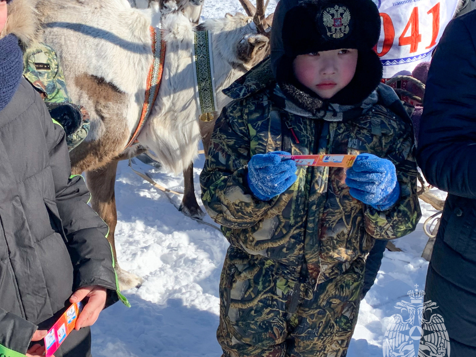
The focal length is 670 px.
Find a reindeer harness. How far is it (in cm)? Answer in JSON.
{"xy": [199, 71], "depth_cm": 219.2}
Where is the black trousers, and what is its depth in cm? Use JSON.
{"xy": [373, 265], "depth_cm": 196.7}
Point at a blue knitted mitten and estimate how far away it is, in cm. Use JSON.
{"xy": [373, 181], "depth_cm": 133.2}
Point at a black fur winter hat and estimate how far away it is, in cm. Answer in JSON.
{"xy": [324, 33], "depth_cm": 139.0}
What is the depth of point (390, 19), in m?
1.74
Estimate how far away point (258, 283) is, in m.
1.49
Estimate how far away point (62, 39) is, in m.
2.10
